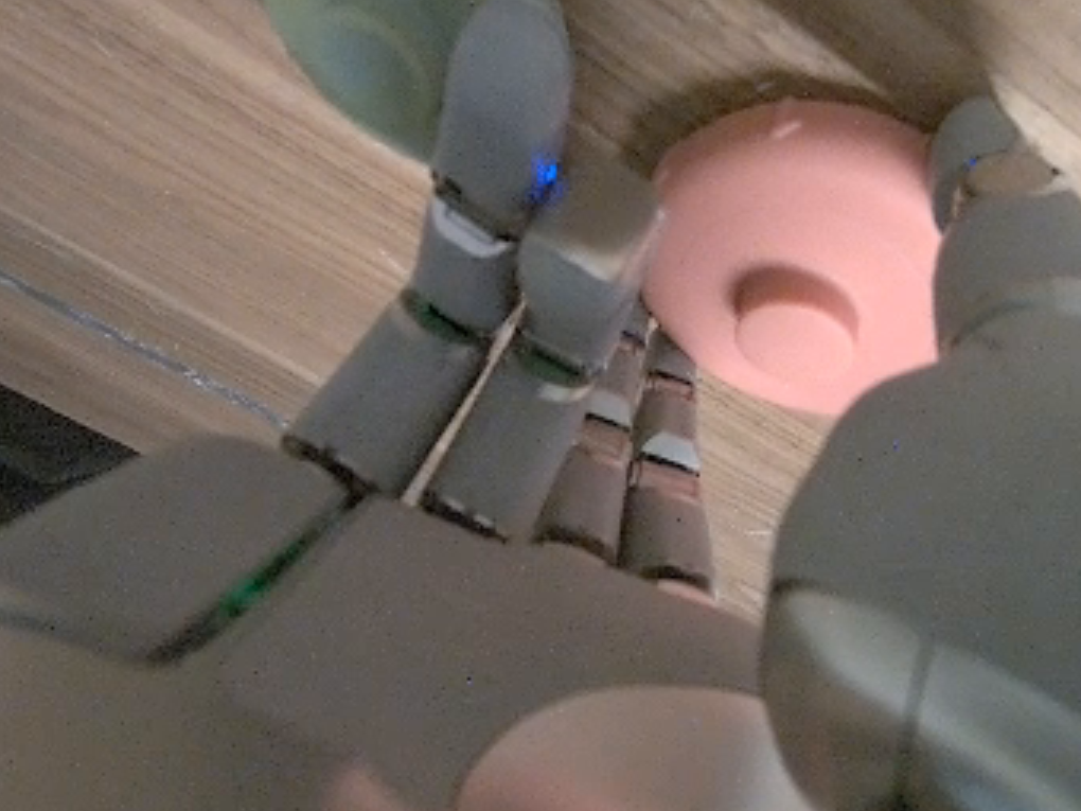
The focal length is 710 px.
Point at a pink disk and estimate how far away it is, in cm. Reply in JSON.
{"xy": [793, 268], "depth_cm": 13.7}
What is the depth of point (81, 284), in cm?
34.3
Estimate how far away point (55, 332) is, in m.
0.408
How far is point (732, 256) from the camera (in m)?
0.140
